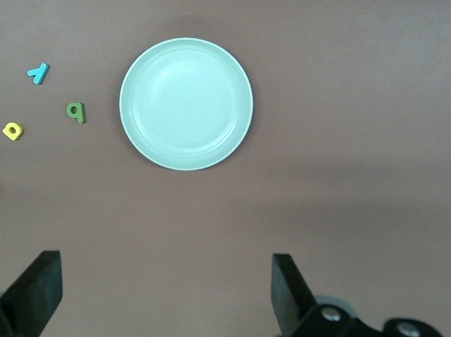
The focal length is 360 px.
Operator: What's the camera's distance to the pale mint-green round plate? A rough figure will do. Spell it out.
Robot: five hundred fifty-six millimetres
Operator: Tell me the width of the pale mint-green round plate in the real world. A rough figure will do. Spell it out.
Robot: two hundred millimetres
